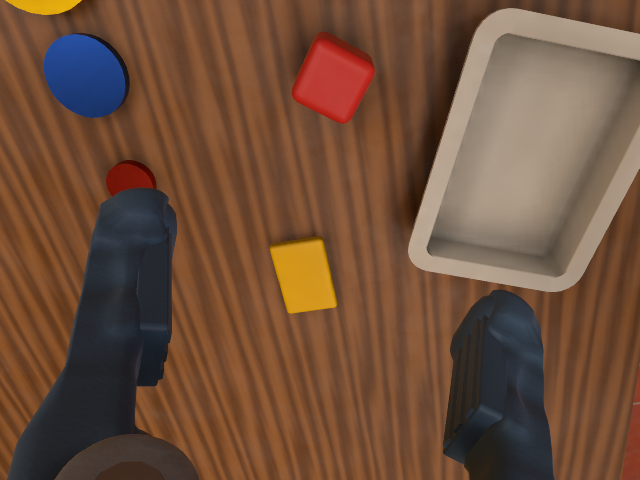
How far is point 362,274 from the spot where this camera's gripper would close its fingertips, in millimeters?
394

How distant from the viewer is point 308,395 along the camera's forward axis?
60.2cm

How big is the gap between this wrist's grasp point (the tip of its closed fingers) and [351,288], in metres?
0.403

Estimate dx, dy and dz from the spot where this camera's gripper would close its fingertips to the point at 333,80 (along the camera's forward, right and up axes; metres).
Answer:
(0.245, 0.009, 0.128)

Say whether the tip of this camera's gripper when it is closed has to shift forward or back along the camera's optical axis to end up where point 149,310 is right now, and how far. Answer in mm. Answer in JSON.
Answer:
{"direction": "back", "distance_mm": 38}

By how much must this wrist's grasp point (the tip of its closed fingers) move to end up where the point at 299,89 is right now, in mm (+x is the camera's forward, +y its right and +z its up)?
(250, -17, 123)

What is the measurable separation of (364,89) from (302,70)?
1.92 inches

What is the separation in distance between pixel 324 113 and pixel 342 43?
2.16 inches

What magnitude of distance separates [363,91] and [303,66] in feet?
0.160

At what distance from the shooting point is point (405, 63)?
1.344ft

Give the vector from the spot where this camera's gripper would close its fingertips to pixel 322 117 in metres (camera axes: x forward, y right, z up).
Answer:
(0.311, 0.001, 0.117)

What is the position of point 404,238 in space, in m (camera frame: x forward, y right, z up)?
(0.491, 0.084, 0.002)

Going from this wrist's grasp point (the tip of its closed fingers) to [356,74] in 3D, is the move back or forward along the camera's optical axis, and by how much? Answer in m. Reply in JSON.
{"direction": "forward", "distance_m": 0.242}

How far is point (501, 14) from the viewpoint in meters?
0.348

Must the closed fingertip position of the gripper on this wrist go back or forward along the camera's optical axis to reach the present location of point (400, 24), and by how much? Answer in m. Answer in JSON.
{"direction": "forward", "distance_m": 0.272}

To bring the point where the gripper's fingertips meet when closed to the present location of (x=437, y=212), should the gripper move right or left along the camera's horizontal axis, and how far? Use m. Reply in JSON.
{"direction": "right", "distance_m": 0.101}

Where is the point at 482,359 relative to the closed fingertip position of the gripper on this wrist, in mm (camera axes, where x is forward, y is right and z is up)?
(-21, 33, -16)

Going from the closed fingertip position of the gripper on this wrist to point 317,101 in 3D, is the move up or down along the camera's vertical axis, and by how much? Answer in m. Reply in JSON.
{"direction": "up", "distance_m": 0.115}

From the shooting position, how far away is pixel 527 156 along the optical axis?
0.441 m

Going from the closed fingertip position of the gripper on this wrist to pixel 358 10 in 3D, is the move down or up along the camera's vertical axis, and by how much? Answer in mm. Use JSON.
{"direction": "up", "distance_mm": 191}
